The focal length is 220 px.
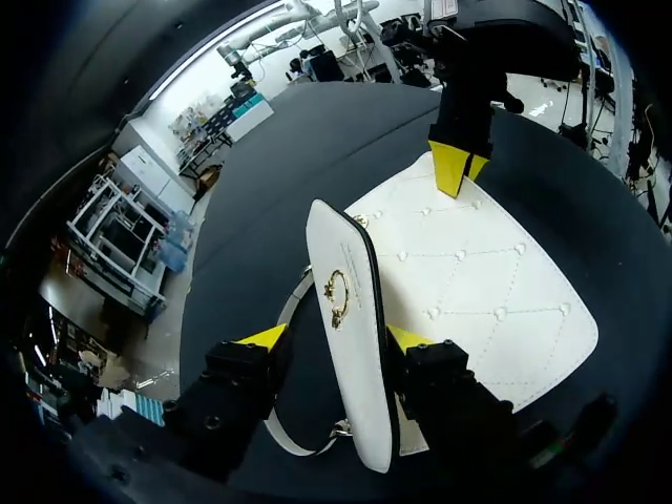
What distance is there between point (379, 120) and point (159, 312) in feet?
11.295

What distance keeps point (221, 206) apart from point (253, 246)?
31.2 cm

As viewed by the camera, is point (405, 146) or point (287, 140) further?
point (287, 140)

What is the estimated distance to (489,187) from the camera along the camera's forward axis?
19.6cm

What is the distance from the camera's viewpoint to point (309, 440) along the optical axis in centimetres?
14.2

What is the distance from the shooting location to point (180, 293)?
88.10 inches

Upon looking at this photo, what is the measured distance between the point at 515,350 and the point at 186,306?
0.493 m

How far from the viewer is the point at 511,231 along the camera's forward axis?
10.5 cm

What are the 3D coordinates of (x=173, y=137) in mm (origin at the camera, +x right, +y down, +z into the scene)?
(-4060, -2830, 3929)

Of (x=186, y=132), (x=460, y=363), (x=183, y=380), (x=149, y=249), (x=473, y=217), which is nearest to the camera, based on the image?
(x=460, y=363)

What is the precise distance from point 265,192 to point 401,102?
375mm

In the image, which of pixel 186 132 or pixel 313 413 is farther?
pixel 186 132

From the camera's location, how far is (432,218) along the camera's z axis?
0.152m

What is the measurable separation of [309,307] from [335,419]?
11.8 cm

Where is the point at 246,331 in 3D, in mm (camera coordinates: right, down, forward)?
(-113, 103, 251)

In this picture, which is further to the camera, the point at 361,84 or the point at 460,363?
the point at 361,84

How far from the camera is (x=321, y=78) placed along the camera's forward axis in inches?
137.89

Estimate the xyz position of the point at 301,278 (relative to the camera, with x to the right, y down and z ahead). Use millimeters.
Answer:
(-39, 33, 252)

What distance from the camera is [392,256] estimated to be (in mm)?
157

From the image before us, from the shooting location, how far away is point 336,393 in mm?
162

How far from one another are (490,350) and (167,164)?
6.001 metres

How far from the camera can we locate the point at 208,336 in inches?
11.09

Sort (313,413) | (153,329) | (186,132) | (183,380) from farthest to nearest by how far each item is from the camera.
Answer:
(186,132) → (153,329) → (183,380) → (313,413)
